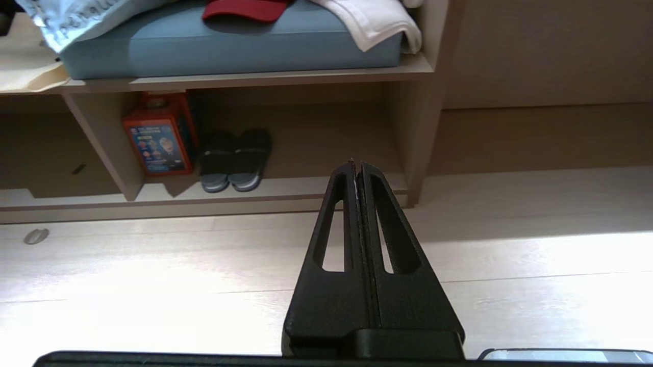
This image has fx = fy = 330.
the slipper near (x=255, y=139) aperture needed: 4.0 inches
